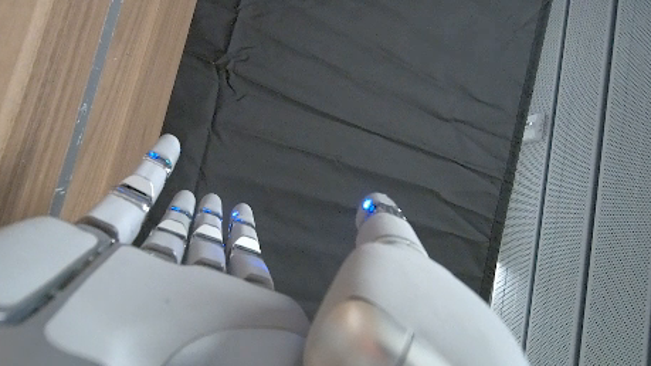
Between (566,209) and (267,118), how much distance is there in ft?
4.916

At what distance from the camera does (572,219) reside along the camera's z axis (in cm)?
155.3

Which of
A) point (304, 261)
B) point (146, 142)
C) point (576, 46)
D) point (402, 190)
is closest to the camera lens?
point (146, 142)

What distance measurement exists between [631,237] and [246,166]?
1.453 meters

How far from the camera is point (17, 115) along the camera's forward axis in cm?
14.8

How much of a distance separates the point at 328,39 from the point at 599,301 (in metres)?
1.384

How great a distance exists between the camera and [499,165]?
90.4 centimetres

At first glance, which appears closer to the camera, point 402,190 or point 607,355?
point 402,190

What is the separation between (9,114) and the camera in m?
0.141

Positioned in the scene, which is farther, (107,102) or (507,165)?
(507,165)

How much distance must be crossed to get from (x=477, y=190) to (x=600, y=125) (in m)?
1.041

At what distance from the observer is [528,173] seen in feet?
5.874

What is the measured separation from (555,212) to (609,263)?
0.924 ft

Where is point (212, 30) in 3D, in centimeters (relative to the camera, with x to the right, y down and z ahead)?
(-22.7, -27.9, 59.4)

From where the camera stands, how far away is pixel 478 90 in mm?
890

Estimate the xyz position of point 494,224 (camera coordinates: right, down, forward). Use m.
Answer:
(0.417, 0.100, 0.898)

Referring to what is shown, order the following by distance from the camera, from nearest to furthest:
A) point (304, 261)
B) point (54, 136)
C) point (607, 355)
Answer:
point (54, 136)
point (304, 261)
point (607, 355)

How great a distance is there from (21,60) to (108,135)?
0.459 feet

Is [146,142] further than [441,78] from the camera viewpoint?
No

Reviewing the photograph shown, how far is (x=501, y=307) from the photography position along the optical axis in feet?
5.622

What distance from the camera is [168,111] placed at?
54.3 cm

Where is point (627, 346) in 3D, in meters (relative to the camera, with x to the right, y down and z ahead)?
(0.997, 0.516, 1.270)

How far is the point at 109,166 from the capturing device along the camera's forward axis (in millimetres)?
293
